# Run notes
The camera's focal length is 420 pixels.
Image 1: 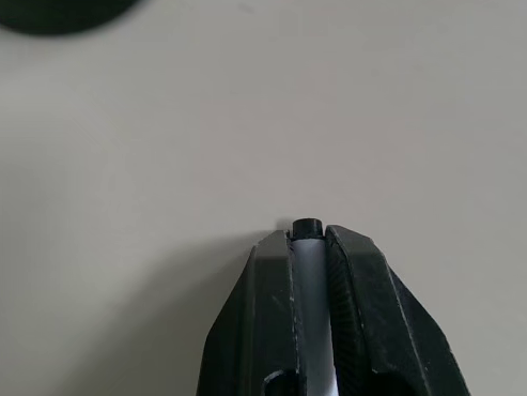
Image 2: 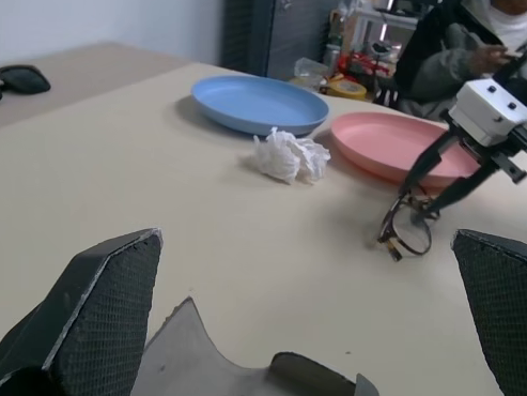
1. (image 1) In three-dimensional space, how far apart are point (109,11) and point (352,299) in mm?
Around 91 millimetres, point to point.
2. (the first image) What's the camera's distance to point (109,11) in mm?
107 millimetres from the camera.
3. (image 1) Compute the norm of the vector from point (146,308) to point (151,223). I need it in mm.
About 19 millimetres, straight-line.
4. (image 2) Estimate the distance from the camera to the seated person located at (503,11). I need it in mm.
The camera is 1084 millimetres from the seated person located at (503,11).
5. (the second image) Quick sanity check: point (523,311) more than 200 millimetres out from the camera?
No.
